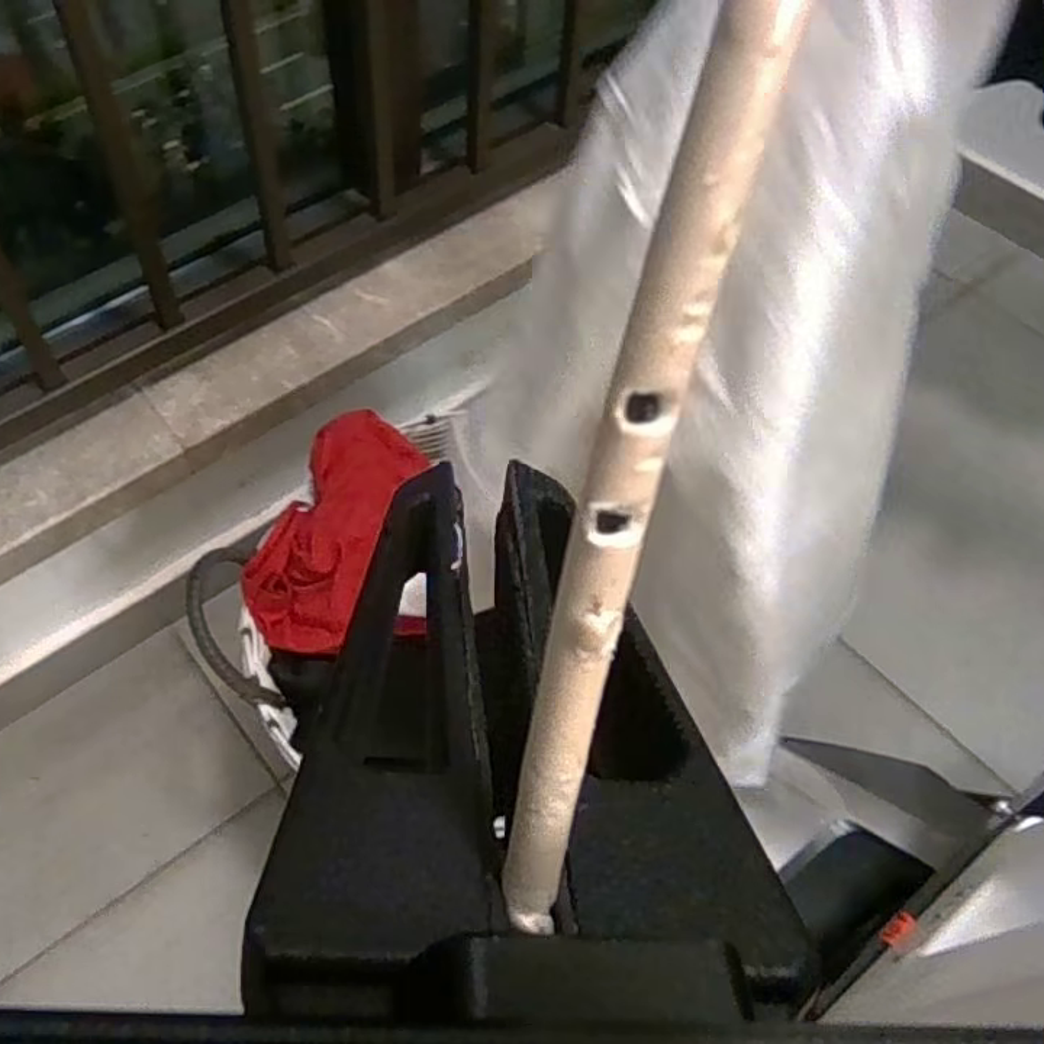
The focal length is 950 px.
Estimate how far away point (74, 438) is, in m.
0.91
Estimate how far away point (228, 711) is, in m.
1.05
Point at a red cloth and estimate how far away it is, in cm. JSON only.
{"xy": [306, 570], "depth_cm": 73.5}
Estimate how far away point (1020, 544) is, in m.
1.13
